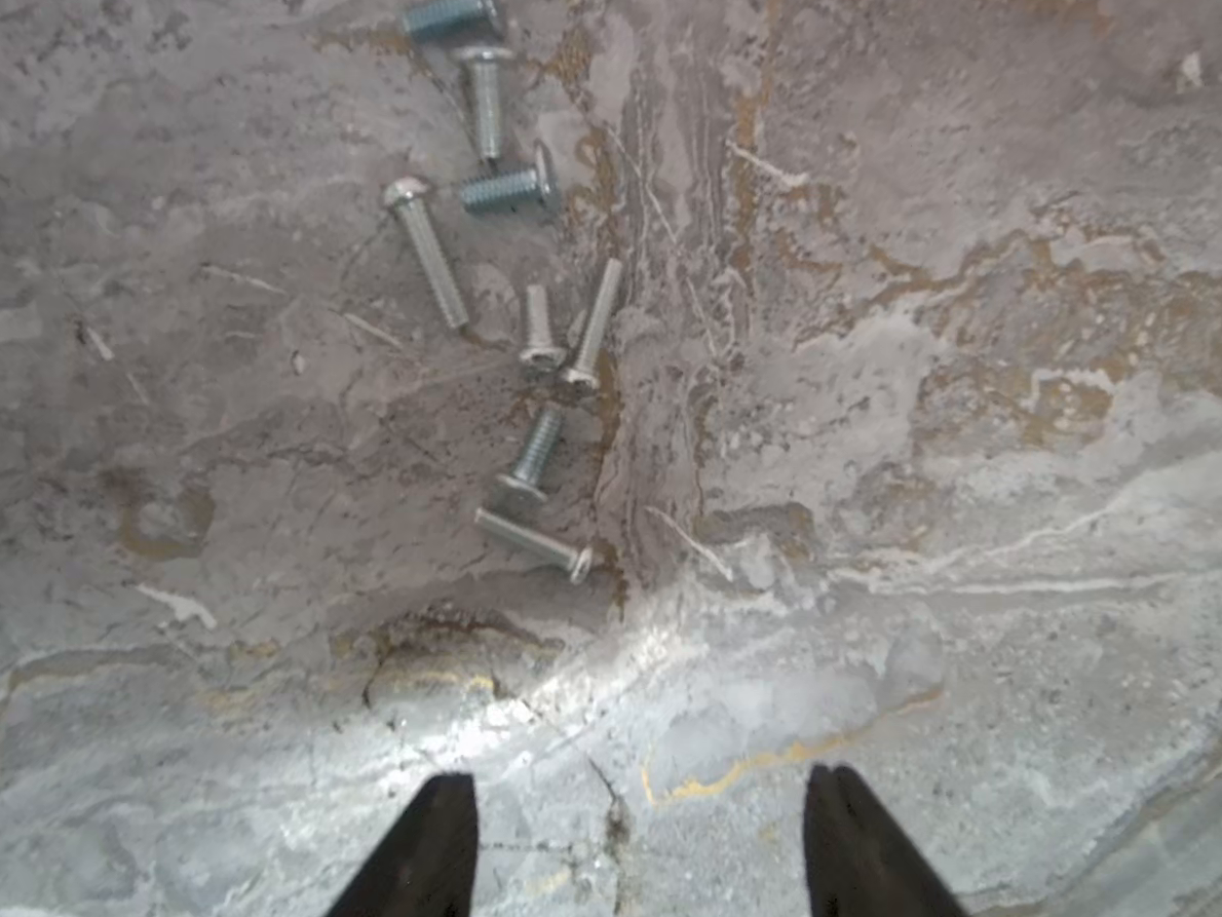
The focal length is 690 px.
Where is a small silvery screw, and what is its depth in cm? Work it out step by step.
Location: (578, 374)
Edge pixels: (576, 388), (620, 279)
Span in the image = √((620 - 576)² + (388 - 279)²) = 118 px
Physical span ≈ 1.9 cm
Depth = focal length × physical span / span in the image = 690 × 1.9 / 118 = 11.1 cm
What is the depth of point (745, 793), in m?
0.140
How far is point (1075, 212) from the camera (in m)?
0.141
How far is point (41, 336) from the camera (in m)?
0.102
